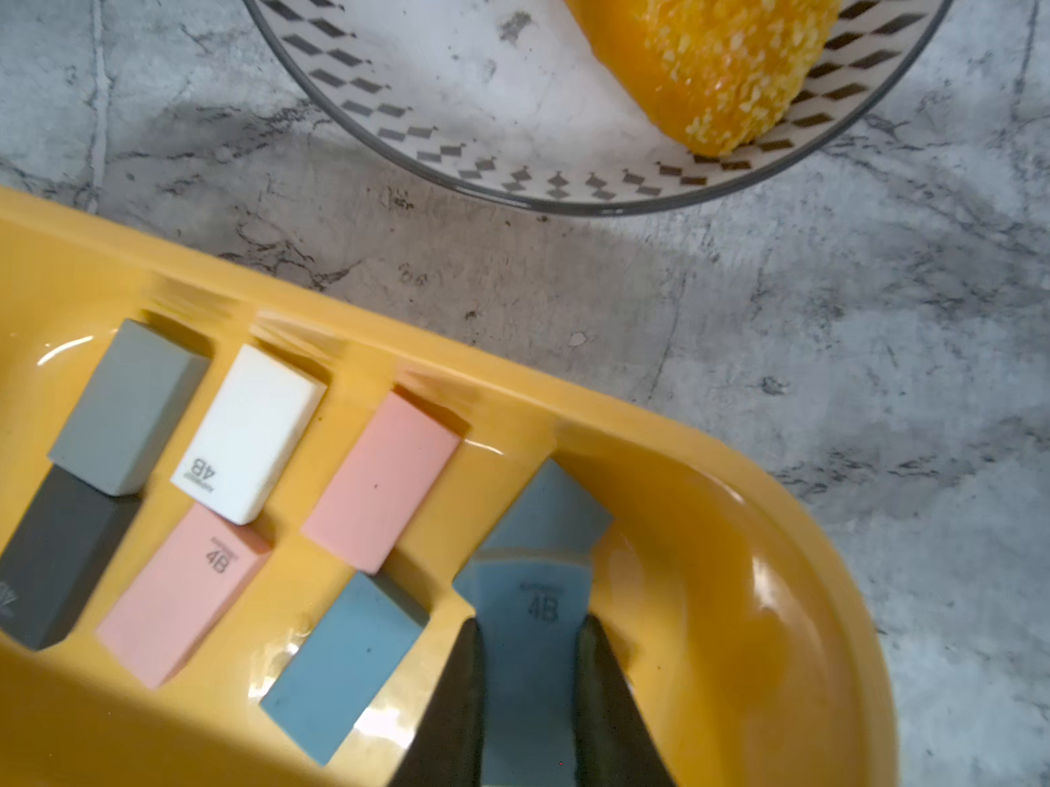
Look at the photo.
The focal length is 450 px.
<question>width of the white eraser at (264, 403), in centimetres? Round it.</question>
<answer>~3 cm</answer>
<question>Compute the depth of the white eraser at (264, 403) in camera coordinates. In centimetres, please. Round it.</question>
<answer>~13 cm</answer>
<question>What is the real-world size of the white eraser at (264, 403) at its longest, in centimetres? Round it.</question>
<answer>~4 cm</answer>
